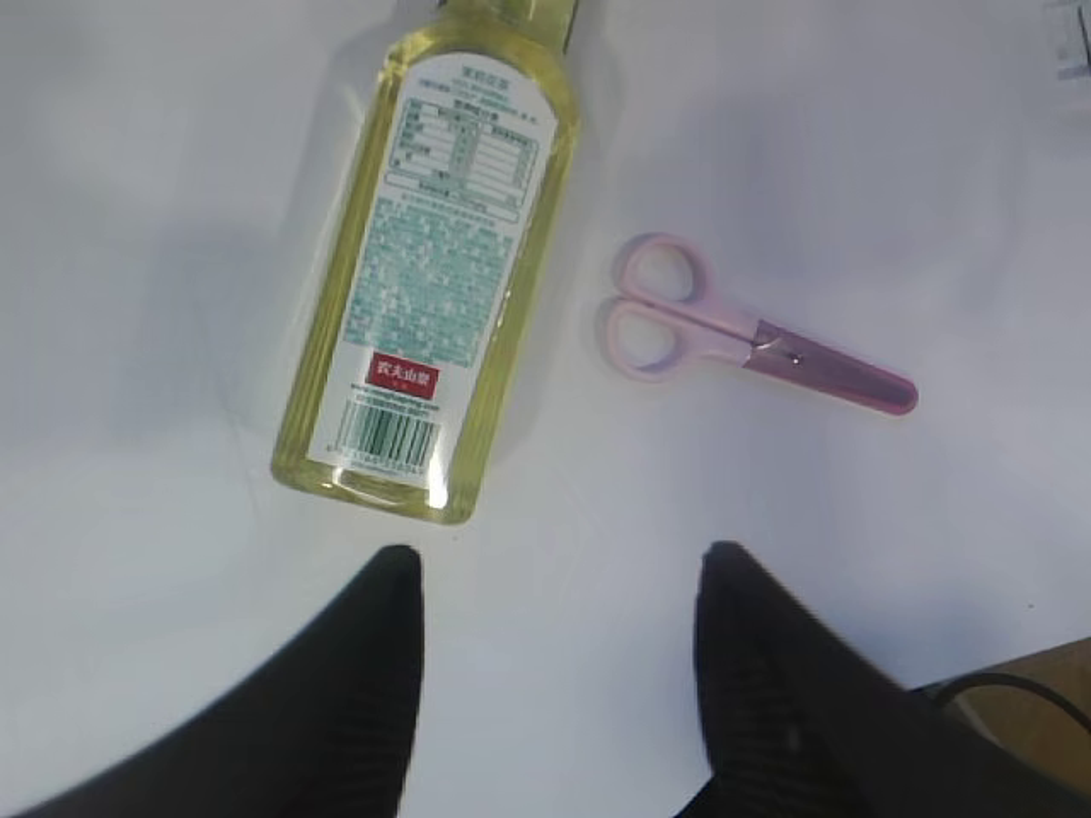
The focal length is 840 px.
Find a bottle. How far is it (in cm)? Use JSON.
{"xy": [471, 132], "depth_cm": 22.8}
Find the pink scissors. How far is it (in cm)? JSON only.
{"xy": [710, 328], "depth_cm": 30.1}
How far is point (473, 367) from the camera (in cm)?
23.1
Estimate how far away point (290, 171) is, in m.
0.280
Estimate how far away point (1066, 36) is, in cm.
32.8
